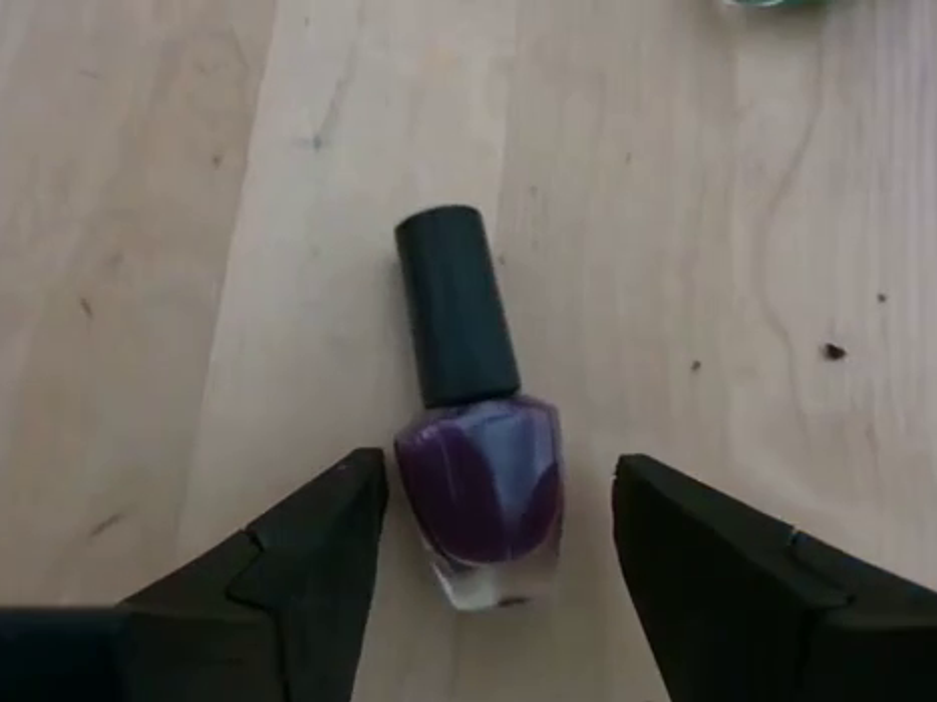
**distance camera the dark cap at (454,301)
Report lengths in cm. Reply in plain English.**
The camera sees the dark cap at (454,301) at a depth of 10.0 centimeters.

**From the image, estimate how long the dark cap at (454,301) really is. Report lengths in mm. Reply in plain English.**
At full length, the dark cap at (454,301) measures close to 32 millimeters.

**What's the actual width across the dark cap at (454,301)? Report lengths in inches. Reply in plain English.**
The width of the dark cap at (454,301) is 0.6 inches.

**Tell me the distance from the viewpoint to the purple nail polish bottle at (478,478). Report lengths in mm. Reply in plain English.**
The camera sees the purple nail polish bottle at (478,478) at a depth of 92 millimeters.

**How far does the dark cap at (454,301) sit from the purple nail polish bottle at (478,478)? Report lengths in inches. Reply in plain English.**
Straight-line distance, the purple nail polish bottle at (478,478) to the dark cap at (454,301): 1.1 inches.

